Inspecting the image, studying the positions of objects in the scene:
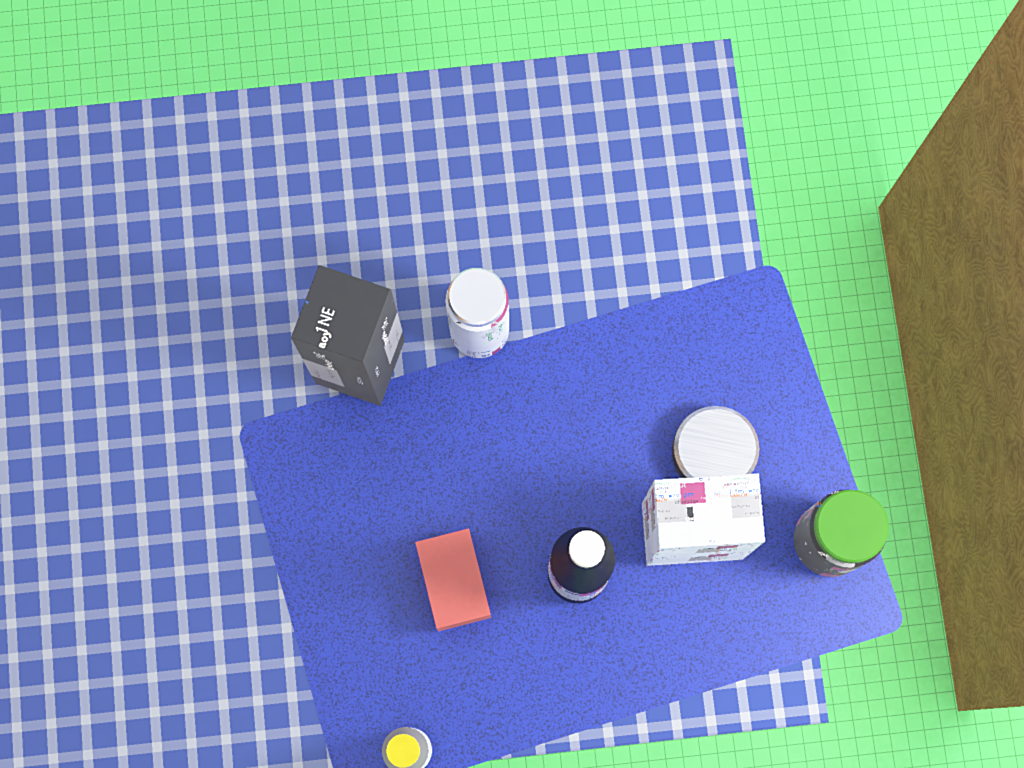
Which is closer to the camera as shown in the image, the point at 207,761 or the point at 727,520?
the point at 727,520

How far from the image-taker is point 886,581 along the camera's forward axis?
5.710 ft

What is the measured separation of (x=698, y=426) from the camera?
5.699ft

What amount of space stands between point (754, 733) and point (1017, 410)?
0.66 m

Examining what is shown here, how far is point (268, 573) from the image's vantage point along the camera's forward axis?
174.3 cm

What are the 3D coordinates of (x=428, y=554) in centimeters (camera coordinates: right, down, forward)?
(-8.2, 16.7, 170.4)

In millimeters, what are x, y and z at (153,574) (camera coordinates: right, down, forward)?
(-359, 191, 1743)

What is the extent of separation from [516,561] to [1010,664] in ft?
2.50

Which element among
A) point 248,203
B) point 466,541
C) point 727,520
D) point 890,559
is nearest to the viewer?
point 727,520

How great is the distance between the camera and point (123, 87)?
103.61 inches

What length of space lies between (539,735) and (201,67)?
133.7cm

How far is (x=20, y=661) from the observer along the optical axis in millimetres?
1726

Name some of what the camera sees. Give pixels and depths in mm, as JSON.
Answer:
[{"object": "jar", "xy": [478, 312], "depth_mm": 1650}]

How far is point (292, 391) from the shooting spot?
178.1cm

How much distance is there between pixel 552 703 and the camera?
1717 mm

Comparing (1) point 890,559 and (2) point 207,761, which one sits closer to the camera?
(2) point 207,761

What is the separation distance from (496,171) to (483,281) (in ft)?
0.70

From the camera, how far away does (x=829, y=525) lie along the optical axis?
1.63 meters
